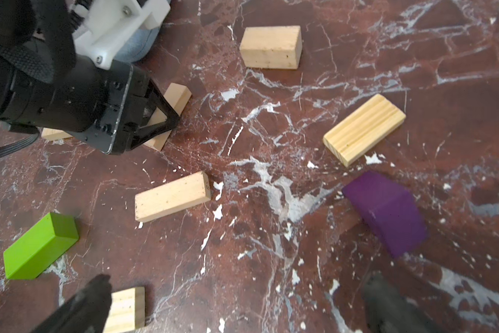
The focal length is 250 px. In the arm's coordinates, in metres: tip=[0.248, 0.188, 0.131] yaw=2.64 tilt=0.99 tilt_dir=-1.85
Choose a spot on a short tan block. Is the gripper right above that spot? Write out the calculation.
Short tan block: pixel (270, 49)
Going straight down, the gripper lands at: (283, 286)
Gap right in the image ≈ 0.012 m, ignoring height (the point only appears left of the landing spot because of the viewpoint)
Gap up in the image ≈ 0.201 m
Image right, in the arm's axes = (cos(yaw), sin(yaw)) = (cos(2.64), sin(2.64)) = (-0.877, 0.481)
Image up, in the arm's axes = (-sin(yaw), cos(yaw)) = (-0.481, -0.877)
Move = gap right * image right + gap up * image up = 0.012 * (-0.877, 0.481) + 0.201 * (-0.481, -0.877) = (-0.107, -0.171) m
New position = tip + move = (0.248, 0.188) + (-0.107, -0.171) = (0.141, 0.017) m
Length of the move = sqrt((-0.107)^2 + (-0.171)^2) = 0.202 m
Lined up (within 0.02 m)? 0.202 >= 0.02, so no
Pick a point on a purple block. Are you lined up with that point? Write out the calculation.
Purple block: pixel (382, 201)
Going straight down, the gripper lands at: (283, 286)
Gap right in the image ≈ 0.078 m
Gap up in the image ≈ 0.047 m
Image right, in the arm's axes = (cos(yaw), sin(yaw)) = (cos(2.64), sin(2.64)) = (-0.877, 0.481)
Image up, in the arm's axes = (-sin(yaw), cos(yaw)) = (-0.481, -0.877)
Move = gap right * image right + gap up * image up = 0.078 * (-0.877, 0.481) + 0.047 * (-0.481, -0.877) = (-0.091, -0.004) m
New position = tip + move = (0.248, 0.188) + (-0.091, -0.004) = (0.157, 0.184) m
Length of the move = sqrt((-0.091)^2 + (-0.004)^2) = 0.091 m
Lined up (within 0.02 m)? 0.091 >= 0.02, so no
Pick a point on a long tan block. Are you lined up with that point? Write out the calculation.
Long tan block: pixel (372, 121)
Going straight down, the gripper lands at: (283, 286)
Gap right in the image ≈ 0.089 m
Gap up in the image ≈ 0.113 m
Image right, in the arm's axes = (cos(yaw), sin(yaw)) = (cos(2.64), sin(2.64)) = (-0.877, 0.481)
Image up, in the arm's axes = (-sin(yaw), cos(yaw)) = (-0.481, -0.877)
Move = gap right * image right + gap up * image up = 0.089 * (-0.877, 0.481) + 0.113 * (-0.481, -0.877) = (-0.132, -0.056) m
New position = tip + move = (0.248, 0.188) + (-0.132, -0.056) = (0.116, 0.132) m
Length of the move = sqrt((-0.132)^2 + (-0.056)^2) = 0.143 m
Lined up (within 0.02 m)? 0.143 >= 0.02, so no
